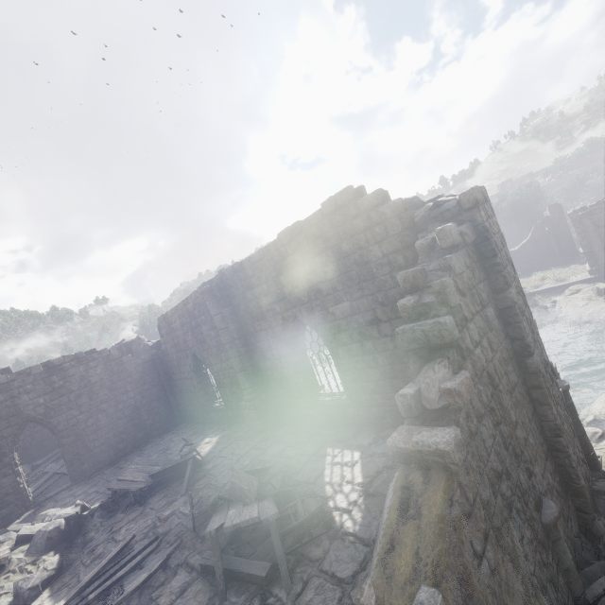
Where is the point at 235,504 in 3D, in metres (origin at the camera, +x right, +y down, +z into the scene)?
(-1.80, 5.45, 8.17)

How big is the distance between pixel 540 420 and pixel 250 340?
9710mm

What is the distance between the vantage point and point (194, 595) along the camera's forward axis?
19.5ft

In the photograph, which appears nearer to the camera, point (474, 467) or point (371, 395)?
point (474, 467)

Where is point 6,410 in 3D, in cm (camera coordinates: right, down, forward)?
(-1448, 529, 1478)

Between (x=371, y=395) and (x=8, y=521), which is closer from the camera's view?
(x=371, y=395)

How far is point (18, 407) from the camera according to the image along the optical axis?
594 inches

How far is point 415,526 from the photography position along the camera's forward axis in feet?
10.5

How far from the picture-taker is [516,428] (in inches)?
208

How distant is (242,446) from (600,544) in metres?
10.3

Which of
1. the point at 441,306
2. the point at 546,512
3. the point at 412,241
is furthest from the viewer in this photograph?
the point at 412,241

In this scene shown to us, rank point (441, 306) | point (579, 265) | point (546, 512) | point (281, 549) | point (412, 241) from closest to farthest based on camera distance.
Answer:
point (441, 306)
point (546, 512)
point (281, 549)
point (412, 241)
point (579, 265)

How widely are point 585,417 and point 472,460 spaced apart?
1384 cm

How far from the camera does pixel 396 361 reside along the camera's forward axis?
8.48m

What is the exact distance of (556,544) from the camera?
16.4ft

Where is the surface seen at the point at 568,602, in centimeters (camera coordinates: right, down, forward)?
(417, 470, 474)

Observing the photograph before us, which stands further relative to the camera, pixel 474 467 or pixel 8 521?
pixel 8 521

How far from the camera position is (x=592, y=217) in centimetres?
2661

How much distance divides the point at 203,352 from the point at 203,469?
574cm

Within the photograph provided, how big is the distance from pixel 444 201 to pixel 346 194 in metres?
2.58

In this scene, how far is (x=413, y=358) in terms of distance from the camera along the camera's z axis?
15.7 ft

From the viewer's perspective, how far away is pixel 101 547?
8.93 meters

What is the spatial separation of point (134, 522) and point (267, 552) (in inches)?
235
